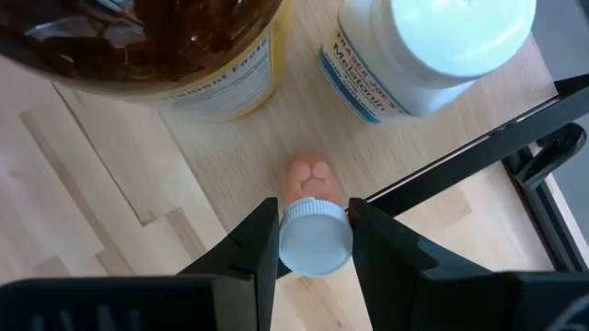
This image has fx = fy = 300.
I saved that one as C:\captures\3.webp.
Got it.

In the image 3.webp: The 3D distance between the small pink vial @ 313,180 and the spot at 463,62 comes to eighty-two millimetres.
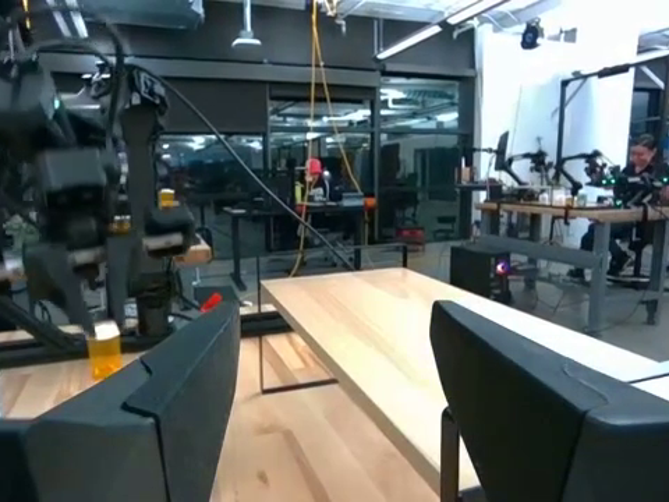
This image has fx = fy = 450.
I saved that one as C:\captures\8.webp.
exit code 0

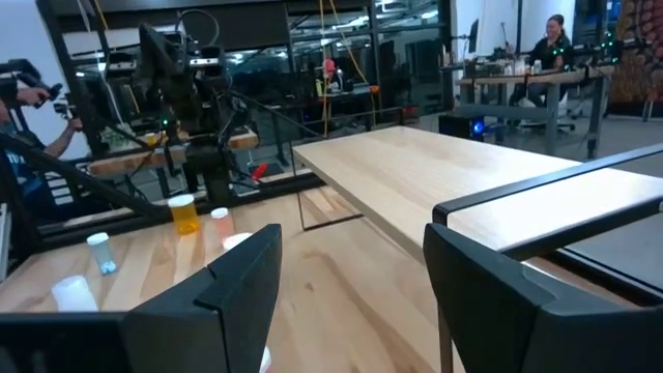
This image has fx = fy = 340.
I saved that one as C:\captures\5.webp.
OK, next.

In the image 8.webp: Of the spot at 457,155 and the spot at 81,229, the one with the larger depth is the spot at 457,155.
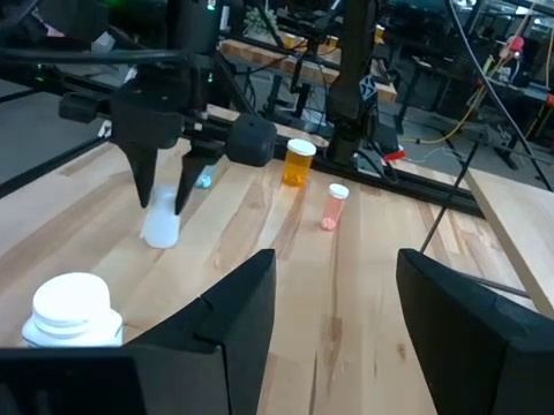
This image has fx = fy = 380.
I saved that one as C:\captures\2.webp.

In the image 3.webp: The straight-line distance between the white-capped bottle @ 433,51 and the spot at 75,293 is eighty-six millimetres.
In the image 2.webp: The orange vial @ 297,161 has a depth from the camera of five hundred ninety-five millimetres.
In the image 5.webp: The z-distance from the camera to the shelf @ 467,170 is three hundred seventeen millimetres.
